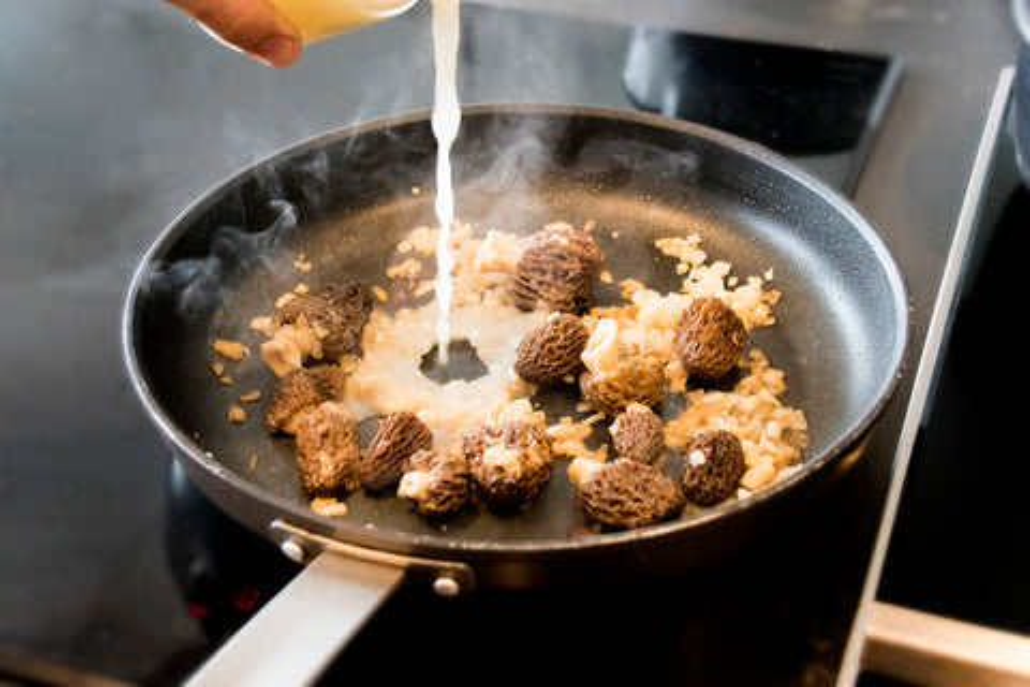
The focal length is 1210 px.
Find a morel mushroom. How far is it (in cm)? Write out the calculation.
Pixel: (625, 492)
Edges: (569, 477), (681, 507)
Apparent span = sqrt((681 - 569)^2 + (507 - 477)^2) = 116 px
Real span ≈ 4.6 cm
Depth = focal length * real span / apparent span = 1210 * 4.6 / 116 = 48.0 cm
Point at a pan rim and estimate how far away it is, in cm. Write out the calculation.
Pixel: (567, 542)
Edges: (136, 381), (908, 335)
Apparent span = sqrt((908 - 136)^2 + (381 - 335)^2) = 773 px
Real span ≈ 26.4 cm
Depth = focal length * real span / apparent span = 1210 * 26.4 / 773 = 41.3 cm
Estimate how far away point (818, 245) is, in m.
0.59
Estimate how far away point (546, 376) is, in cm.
54.3
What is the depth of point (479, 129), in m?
0.66
